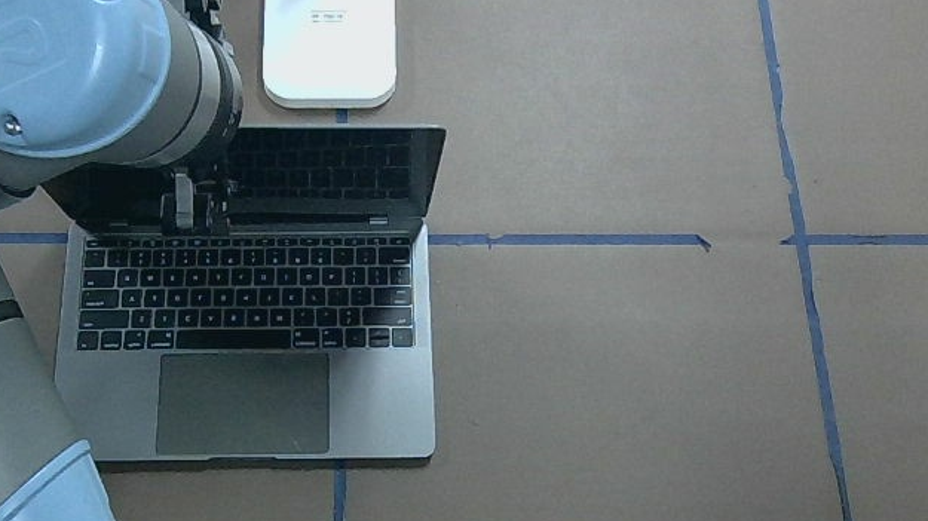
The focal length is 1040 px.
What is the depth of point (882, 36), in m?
0.98
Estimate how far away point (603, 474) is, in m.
0.82
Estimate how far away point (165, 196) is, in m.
0.56
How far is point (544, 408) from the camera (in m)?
0.84
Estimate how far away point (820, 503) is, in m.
0.82
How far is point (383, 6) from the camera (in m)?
0.96
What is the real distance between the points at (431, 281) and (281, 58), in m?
0.25
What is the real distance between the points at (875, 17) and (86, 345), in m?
0.79
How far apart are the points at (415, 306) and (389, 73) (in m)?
0.23
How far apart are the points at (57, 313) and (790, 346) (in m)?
0.61
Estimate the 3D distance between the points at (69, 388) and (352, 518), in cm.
25.1
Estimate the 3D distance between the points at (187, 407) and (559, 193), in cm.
37.4
